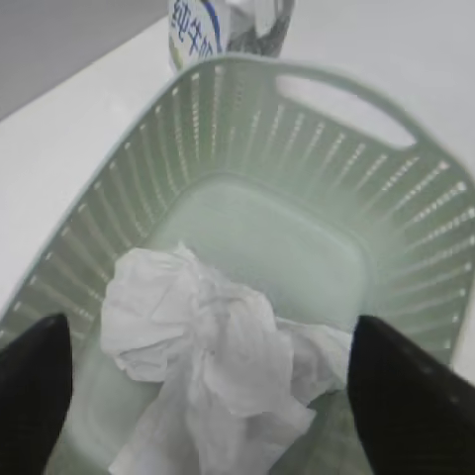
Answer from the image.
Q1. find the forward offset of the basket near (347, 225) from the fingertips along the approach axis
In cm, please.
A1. 20.0 centimeters along the approach axis.

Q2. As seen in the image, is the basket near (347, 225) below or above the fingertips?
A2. The basket near (347, 225) appears above the fingertips in the image.

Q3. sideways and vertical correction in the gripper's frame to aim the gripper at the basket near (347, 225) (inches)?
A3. Go 3.7 inches right and 1.8 inches down.

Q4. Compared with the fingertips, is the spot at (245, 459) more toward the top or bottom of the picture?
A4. The spot at (245, 459) is closer to the bottom edge than the fingertips.

